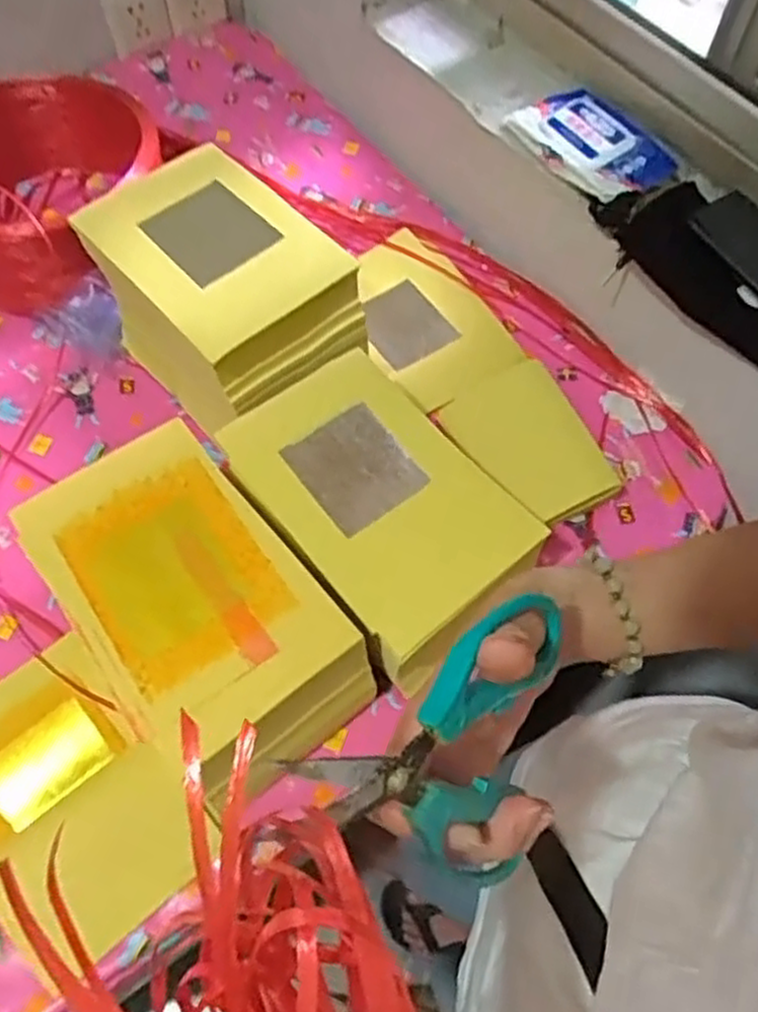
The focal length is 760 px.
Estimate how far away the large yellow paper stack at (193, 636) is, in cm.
62.3
